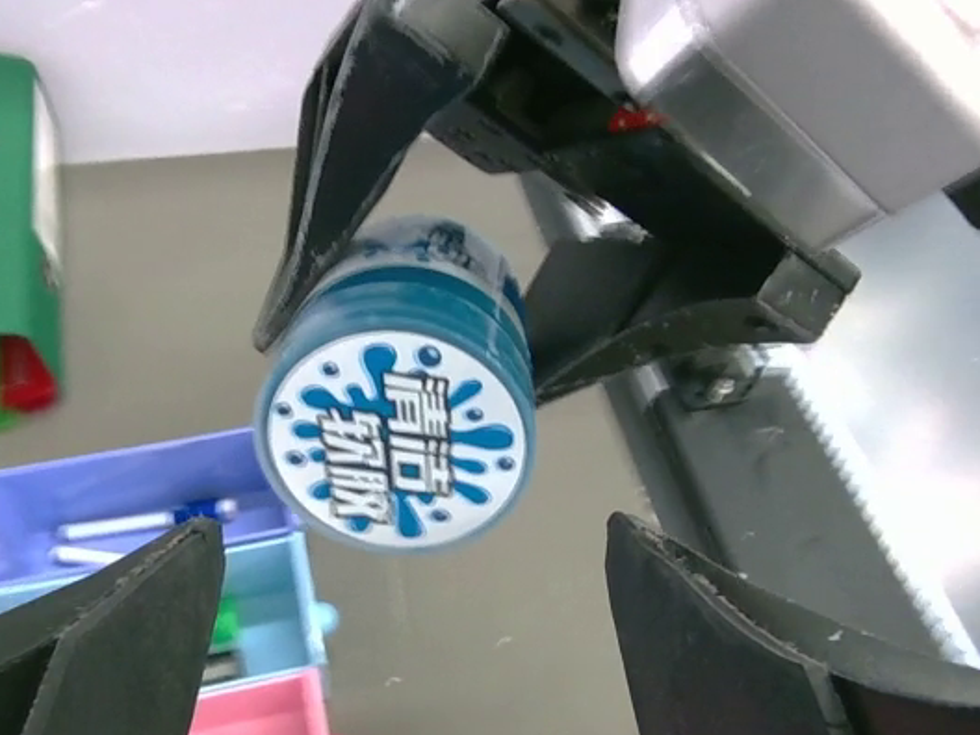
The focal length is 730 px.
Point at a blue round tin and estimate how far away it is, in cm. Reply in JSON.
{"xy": [398, 403], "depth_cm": 15.8}
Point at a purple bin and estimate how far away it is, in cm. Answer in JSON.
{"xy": [26, 500], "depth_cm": 43.2}
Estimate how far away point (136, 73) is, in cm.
65.6
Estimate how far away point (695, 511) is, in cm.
50.9
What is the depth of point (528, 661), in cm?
44.1
